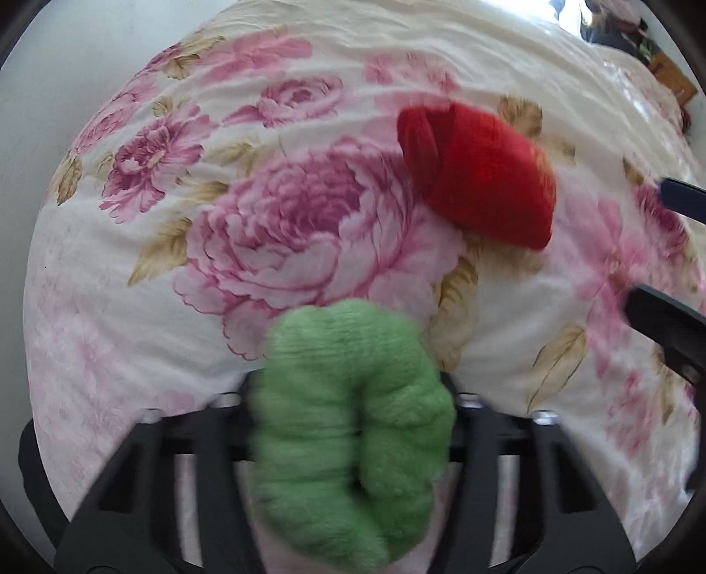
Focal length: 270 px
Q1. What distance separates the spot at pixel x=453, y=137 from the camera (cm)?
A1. It's roughly 9.4 centimeters from the lens.

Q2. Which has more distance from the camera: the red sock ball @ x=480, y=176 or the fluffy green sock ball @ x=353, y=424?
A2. Probably the red sock ball.

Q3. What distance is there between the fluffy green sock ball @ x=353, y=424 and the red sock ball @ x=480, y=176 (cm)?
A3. Looks like 9.8 centimeters.

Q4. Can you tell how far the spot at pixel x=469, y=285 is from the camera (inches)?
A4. It's 4.5 inches away.

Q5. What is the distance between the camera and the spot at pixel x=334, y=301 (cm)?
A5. The spot at pixel x=334, y=301 sits about 11.2 centimeters away.

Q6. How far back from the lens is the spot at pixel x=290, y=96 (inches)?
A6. That's 6.1 inches.

